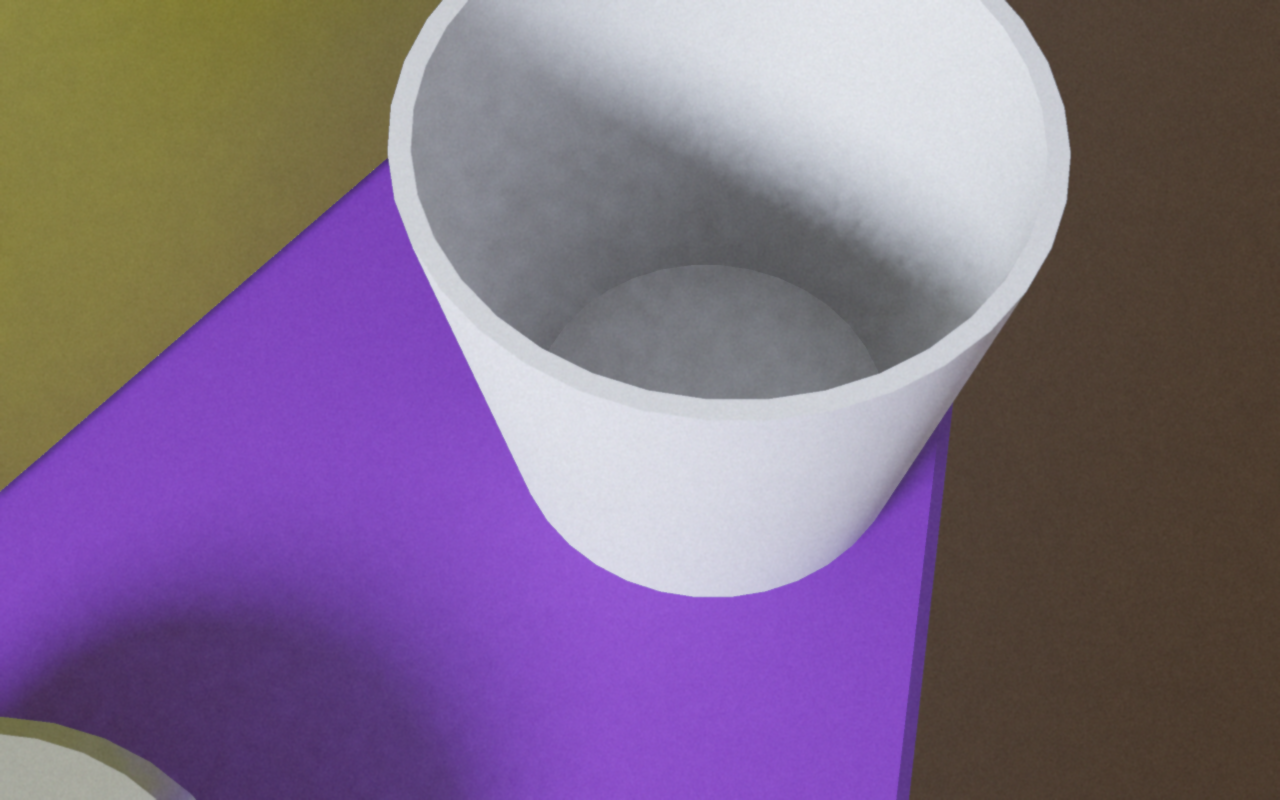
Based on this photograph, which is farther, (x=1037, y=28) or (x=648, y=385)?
(x=1037, y=28)

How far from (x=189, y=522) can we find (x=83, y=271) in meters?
0.044

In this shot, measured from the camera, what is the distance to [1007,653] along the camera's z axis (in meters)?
1.336

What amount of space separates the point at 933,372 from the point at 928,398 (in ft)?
0.038

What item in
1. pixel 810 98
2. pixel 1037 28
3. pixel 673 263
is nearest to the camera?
pixel 810 98

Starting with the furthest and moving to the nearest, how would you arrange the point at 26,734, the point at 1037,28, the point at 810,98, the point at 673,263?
the point at 1037,28 > the point at 673,263 > the point at 810,98 > the point at 26,734

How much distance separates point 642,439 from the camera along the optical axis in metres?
0.272

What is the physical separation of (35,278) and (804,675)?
130mm

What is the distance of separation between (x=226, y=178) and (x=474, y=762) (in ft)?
0.330

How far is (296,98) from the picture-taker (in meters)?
0.343

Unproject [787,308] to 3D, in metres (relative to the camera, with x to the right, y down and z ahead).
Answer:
(0.025, -0.015, 0.358)

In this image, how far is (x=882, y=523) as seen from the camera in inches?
13.44

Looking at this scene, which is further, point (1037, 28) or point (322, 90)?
point (1037, 28)

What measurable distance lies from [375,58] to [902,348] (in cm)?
9.9

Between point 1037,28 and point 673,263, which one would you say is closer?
point 673,263

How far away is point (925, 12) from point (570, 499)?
0.087 meters

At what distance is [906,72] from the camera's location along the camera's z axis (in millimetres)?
317

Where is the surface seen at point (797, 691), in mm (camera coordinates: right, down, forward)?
(24, 45, 326)

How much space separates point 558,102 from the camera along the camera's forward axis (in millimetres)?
325

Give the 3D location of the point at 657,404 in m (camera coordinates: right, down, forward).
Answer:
(0.002, 0.001, 0.263)

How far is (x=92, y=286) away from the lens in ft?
1.077

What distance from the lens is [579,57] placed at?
1.056 feet

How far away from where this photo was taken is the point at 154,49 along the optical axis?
12.07 inches
